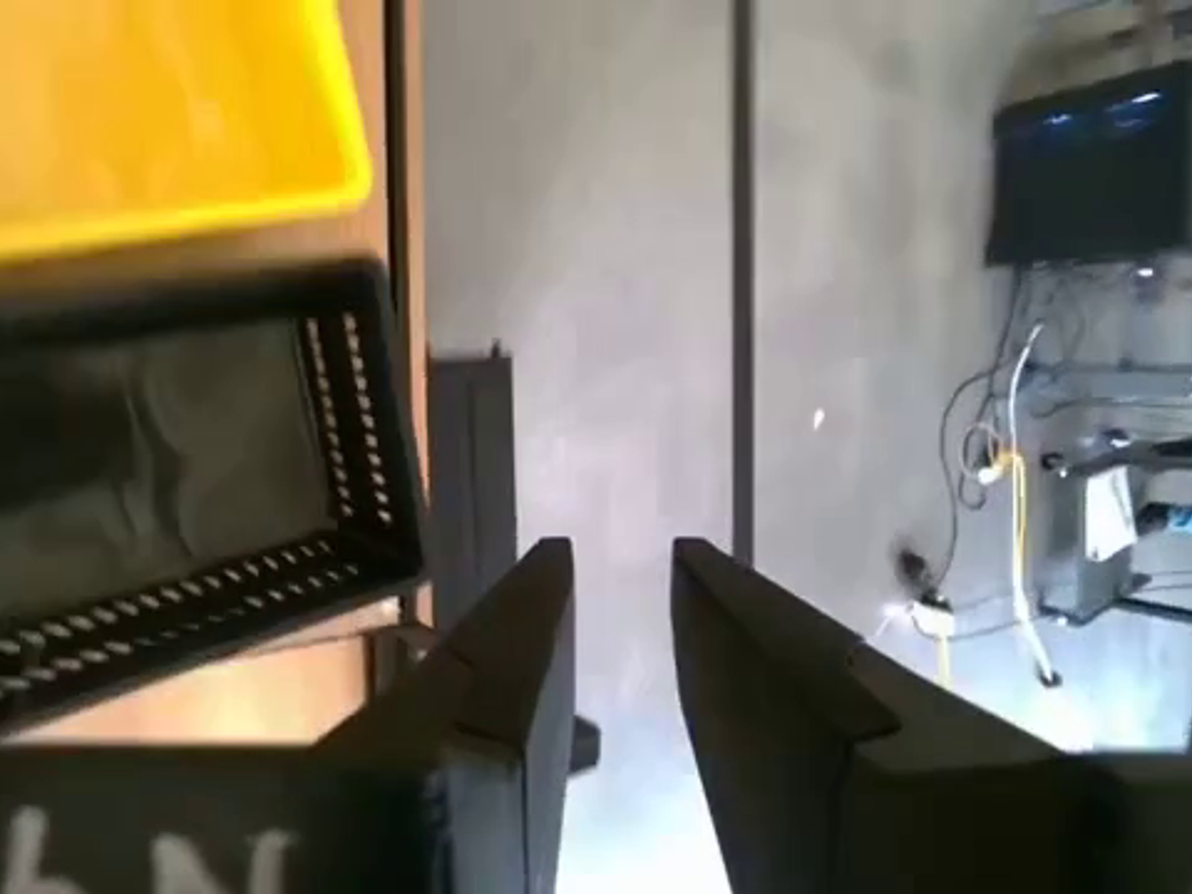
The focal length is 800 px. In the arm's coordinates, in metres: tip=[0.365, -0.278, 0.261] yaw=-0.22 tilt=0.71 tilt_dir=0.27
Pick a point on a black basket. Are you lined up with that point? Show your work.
Black basket: pixel (90, 510)
Spot straight below the gripper: (185, 473)
Error right in the image: about -0.030 m
Error up in the image: about -0.012 m
Image right, in the arm's axes = (cos(yaw), sin(yaw)) = (cos(-0.22), sin(-0.22)) = (0.976, -0.218)
Image up, in the arm's axes = (-sin(yaw), cos(yaw)) = (0.218, 0.976)
Move = error right * image right + error up * image up = -0.030 * (0.976, -0.218) + (-0.012) * (0.218, 0.976) = (-0.032, -0.005) m
Goal = tip + move = (0.365, -0.278) + (-0.032, -0.005) = (0.333, -0.283) m
Distance to move = sqrt((-0.032)^2 + (-0.005)^2) = 0.032 m
Lined up (within 0.02 m)? 0.032 >= 0.02, so no
